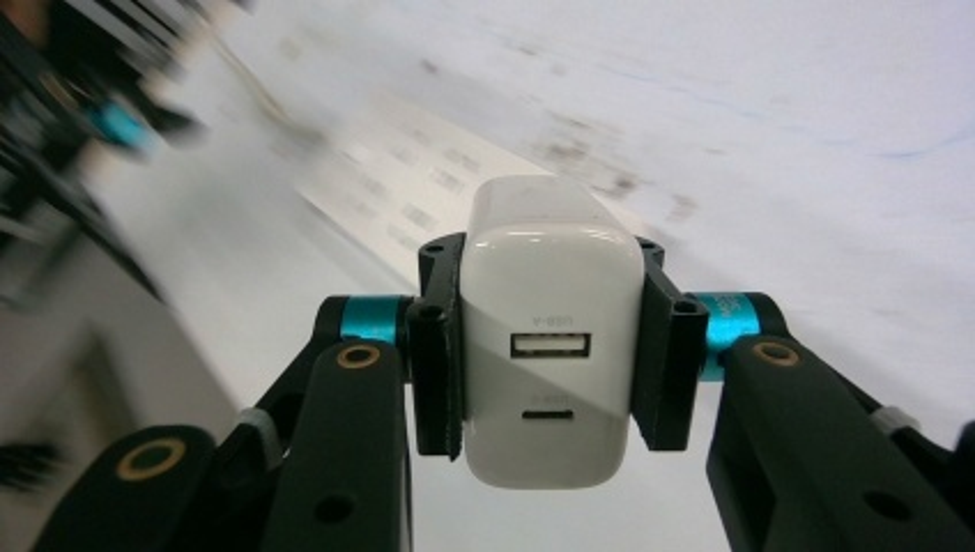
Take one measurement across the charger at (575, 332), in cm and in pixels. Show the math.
Physical size ≈ 3.0 cm
Endpoints: (465, 332), (635, 332)
Apparent size = 635 − 465 = 170 px
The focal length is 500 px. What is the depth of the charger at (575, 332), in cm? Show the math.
Depth = focal length × physical size ÷ apparent size = 500 × 3.0 ÷ 170 = 8.8 cm
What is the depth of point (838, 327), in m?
0.199
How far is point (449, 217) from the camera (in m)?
0.262
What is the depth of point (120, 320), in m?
1.756
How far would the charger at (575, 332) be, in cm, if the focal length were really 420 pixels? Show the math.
Depth = focal length × physical size ÷ apparent size = 420 × 3.0 ÷ 170 = 7.4 cm
